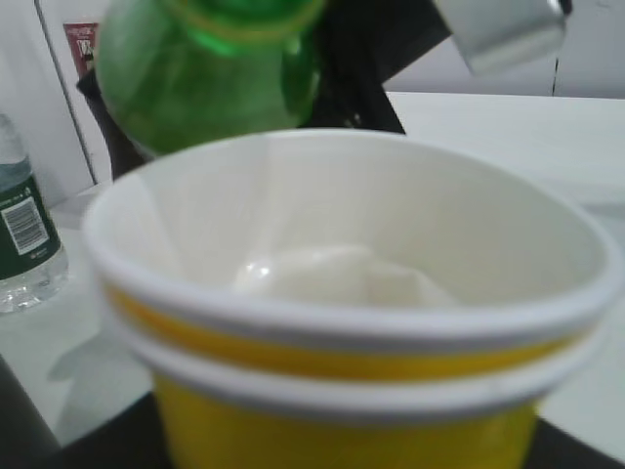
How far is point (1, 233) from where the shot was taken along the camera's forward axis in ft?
0.908

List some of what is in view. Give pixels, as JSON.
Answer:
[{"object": "cup", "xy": [342, 323]}, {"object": "green bottle", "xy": [210, 73]}]

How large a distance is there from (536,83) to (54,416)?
2.142 ft

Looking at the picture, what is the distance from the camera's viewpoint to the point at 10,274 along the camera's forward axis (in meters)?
0.284

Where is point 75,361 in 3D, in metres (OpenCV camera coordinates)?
(-0.126, 0.076, 0.259)

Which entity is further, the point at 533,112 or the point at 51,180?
the point at 533,112

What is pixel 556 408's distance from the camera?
202 millimetres

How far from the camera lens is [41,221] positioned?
0.982ft

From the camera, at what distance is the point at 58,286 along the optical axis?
1.027 feet

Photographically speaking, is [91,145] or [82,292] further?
[91,145]

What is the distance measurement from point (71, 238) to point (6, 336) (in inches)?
4.48

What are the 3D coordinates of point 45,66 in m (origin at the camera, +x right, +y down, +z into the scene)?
(-0.231, -0.131, 0.421)

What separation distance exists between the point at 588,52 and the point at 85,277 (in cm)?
62.5

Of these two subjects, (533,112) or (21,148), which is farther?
(533,112)

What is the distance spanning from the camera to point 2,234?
277mm

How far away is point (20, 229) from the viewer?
0.938 ft

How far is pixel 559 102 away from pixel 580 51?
8.4 cm

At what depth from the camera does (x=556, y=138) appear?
19.24 inches
